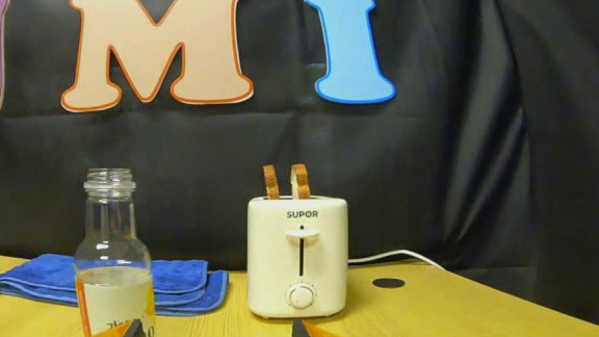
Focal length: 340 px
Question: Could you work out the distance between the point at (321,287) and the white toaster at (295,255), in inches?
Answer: 2.2 in

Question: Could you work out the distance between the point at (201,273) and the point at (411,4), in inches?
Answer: 29.7 in

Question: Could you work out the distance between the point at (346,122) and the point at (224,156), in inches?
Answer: 9.4 in

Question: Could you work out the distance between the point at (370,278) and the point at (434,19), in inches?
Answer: 24.9 in

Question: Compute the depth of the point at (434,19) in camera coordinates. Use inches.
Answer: 25.6 in

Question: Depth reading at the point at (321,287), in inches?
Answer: 14.6 in

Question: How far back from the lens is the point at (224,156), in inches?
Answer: 23.1 in

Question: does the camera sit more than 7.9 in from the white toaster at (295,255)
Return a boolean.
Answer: True

